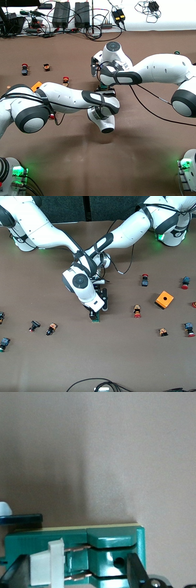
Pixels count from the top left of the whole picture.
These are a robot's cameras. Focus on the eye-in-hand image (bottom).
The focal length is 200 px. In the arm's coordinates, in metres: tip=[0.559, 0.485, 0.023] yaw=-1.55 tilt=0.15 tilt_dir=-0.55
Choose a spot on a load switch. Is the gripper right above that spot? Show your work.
Load switch: at (114, 545)
Spot straight below the gripper: (78, 563)
Error right in the picture ~ 0.027 m
Error up in the picture ~ 0.017 m
Picture right, in the arm's axes = (cos(yaw), sin(yaw)) = (cos(-1.55), sin(-1.55)) = (0.021, -1.000)
Picture up, in the arm's axes = (-sin(yaw), cos(yaw)) = (1.000, 0.021)
Move = error right * picture right + error up * picture up = 0.027 * (0.021, -1.000) + 0.017 * (1.000, 0.021) = (0.018, -0.027) m
Target = tip + move = (0.559, 0.485) + (0.018, -0.027) = (0.577, 0.458) m
Length of the move = sqrt(0.018**2 + (-0.027)**2) = 0.032 m
Lined up (within 0.02 m)? 0.032 >= 0.02, so no
